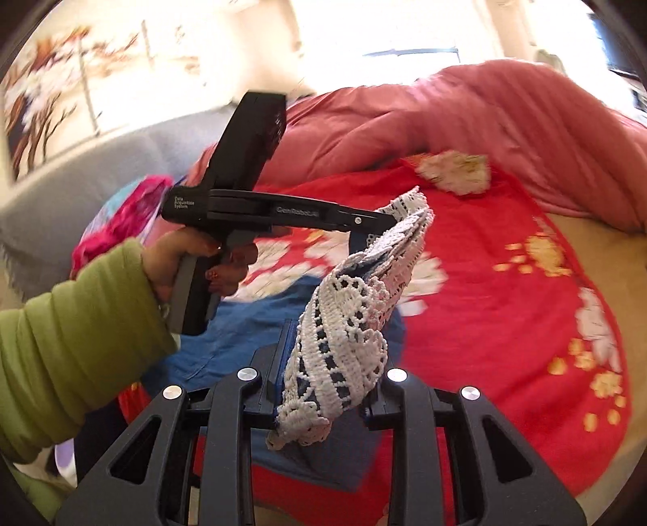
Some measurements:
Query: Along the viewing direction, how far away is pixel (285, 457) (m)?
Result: Somewhere near 0.189 m.
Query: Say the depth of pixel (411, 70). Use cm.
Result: I'd say 222.4 cm.
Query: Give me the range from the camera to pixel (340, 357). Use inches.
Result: Close to 2.9 in.
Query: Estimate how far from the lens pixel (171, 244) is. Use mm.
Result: 164 mm or so.
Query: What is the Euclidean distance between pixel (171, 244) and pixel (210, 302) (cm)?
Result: That's roughly 5.8 cm.
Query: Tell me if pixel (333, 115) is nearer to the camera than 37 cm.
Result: no
